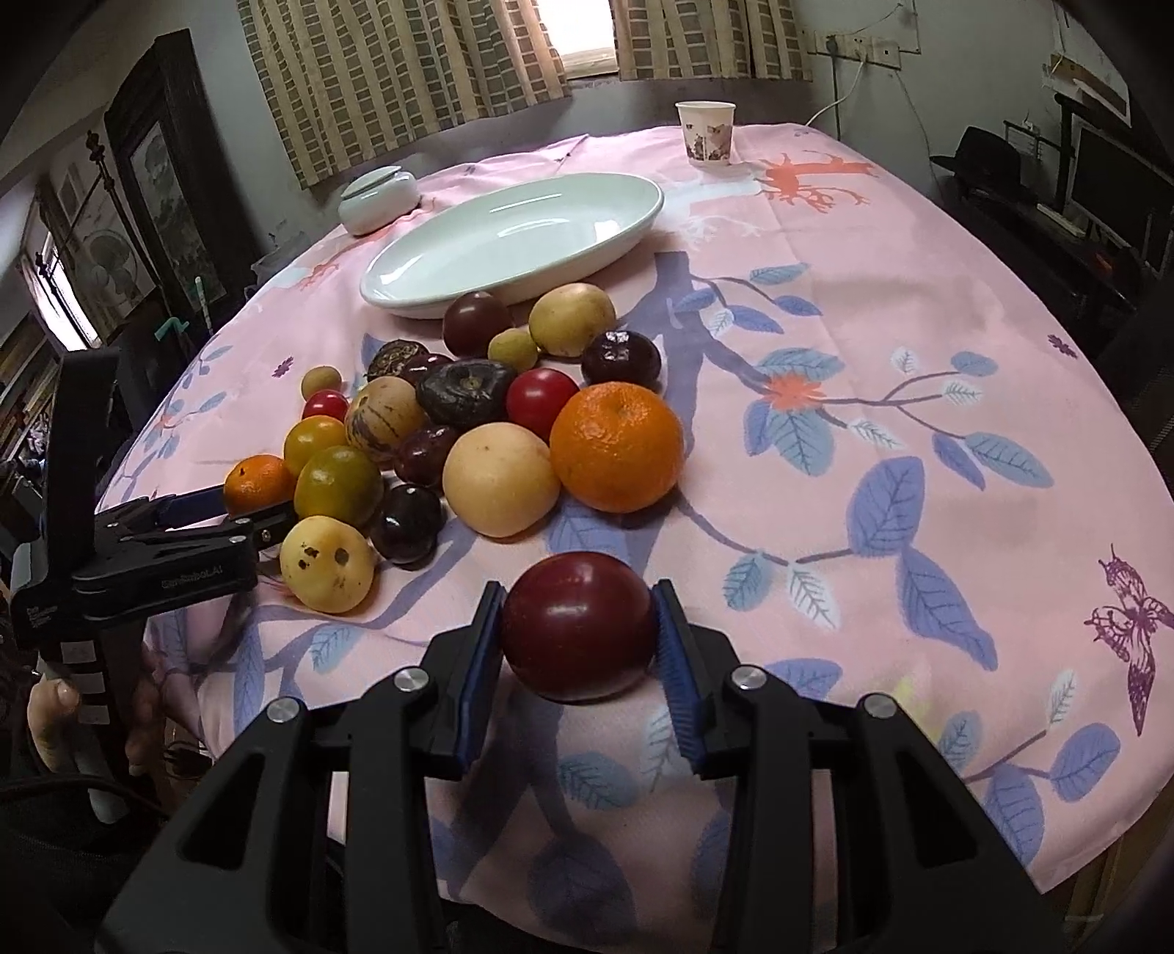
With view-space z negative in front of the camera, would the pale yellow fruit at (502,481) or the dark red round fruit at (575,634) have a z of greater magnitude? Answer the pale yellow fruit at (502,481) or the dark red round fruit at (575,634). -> The pale yellow fruit
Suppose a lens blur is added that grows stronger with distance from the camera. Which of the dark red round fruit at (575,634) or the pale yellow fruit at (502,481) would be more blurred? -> The pale yellow fruit
